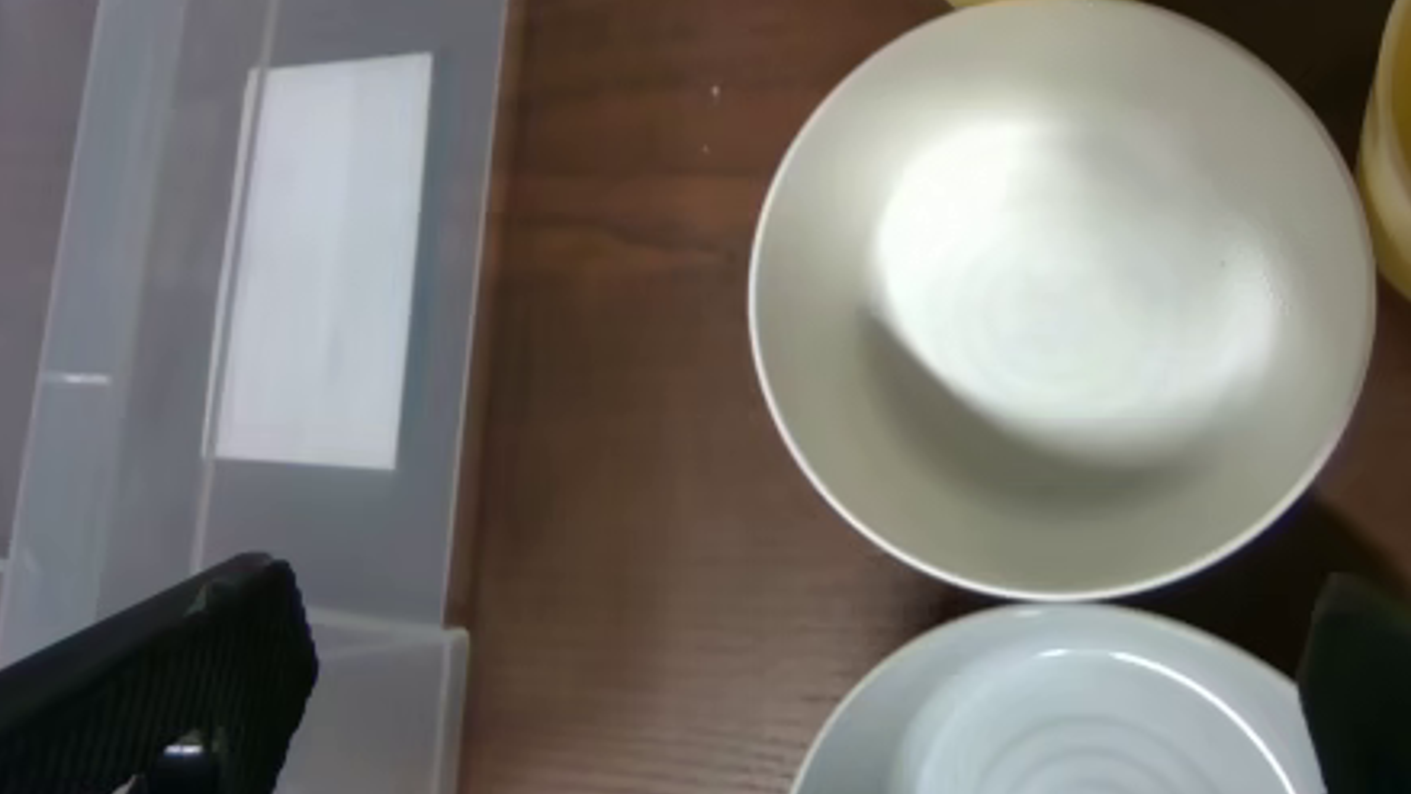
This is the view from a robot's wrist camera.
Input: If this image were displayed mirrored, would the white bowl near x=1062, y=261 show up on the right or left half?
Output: Left.
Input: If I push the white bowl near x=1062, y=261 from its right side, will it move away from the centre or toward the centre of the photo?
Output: Toward the centre.
